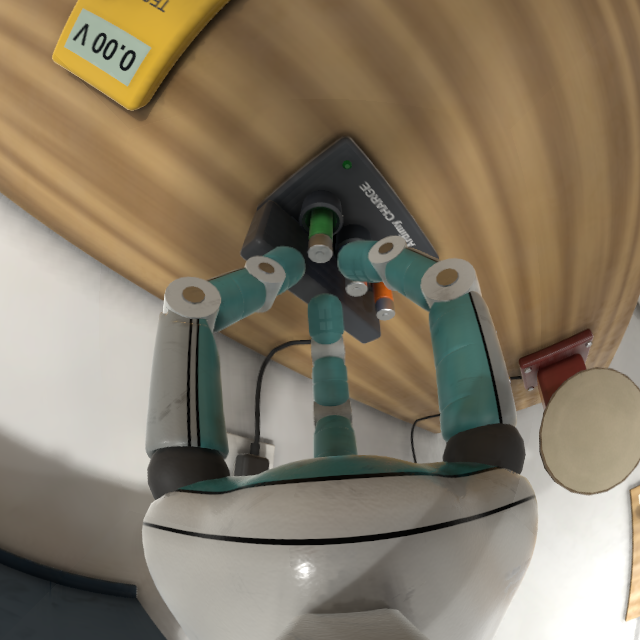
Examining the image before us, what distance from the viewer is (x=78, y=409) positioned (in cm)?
17.9

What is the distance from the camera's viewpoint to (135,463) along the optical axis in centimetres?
20.1

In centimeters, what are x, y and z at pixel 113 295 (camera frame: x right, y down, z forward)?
(-22.1, -2.6, 24.5)

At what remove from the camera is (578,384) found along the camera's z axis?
21.2 cm

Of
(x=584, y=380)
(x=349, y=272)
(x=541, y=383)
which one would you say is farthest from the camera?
(x=541, y=383)

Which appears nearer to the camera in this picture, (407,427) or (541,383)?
(541,383)

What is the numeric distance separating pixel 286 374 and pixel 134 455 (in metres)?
0.244

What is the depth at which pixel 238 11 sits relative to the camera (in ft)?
0.266

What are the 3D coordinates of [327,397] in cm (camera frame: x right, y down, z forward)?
(0.3, 3.6, 12.8)

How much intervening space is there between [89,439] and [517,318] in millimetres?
479

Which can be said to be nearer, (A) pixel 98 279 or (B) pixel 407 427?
(A) pixel 98 279

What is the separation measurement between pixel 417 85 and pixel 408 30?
0.036 meters

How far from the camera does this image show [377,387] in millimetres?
460

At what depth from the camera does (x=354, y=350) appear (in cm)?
36.1

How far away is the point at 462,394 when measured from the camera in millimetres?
54

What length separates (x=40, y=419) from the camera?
145 millimetres

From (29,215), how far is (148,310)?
7.54 inches

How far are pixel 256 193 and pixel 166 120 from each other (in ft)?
0.283

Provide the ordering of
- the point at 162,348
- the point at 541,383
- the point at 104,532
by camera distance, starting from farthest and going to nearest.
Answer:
the point at 541,383 → the point at 104,532 → the point at 162,348

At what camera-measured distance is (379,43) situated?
0.099 m

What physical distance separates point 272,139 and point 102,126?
0.133 meters

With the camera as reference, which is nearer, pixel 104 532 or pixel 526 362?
pixel 104 532

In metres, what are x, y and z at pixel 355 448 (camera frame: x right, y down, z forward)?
(0.015, 0.055, 0.111)
